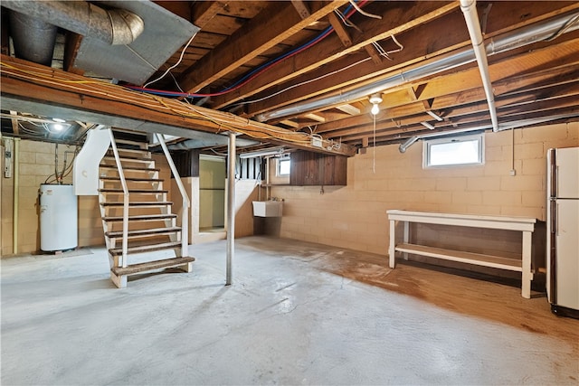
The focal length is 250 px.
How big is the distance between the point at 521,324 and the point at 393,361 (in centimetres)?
139

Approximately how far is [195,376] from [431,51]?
8.25 ft

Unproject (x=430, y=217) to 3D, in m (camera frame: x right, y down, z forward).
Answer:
(1.90, 0.33, 3.43)

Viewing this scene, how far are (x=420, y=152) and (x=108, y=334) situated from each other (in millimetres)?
4569

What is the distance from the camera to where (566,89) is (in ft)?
7.48

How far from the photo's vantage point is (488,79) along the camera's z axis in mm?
1812

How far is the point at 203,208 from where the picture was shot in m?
6.97

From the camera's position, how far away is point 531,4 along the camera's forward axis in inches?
52.9

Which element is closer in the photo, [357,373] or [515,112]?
[357,373]

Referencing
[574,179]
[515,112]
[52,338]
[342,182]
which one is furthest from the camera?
[342,182]

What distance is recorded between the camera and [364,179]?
4.91 meters

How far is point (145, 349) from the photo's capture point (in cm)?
180

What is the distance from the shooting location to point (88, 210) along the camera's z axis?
4941mm

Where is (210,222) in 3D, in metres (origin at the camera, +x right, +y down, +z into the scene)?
(-2.21, 0.83, 7.09)

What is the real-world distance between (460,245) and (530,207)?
975mm

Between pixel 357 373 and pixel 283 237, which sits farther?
pixel 283 237

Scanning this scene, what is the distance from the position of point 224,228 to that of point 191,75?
505 cm

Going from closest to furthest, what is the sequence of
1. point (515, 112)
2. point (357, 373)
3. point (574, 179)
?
point (357, 373) < point (574, 179) < point (515, 112)

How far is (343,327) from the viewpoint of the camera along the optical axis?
2.13m

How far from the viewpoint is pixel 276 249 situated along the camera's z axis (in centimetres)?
491

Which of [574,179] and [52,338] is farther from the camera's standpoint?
[574,179]

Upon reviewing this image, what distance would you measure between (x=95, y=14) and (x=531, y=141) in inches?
179

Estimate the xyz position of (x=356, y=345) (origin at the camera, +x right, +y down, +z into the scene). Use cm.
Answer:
(50, 113, 189)
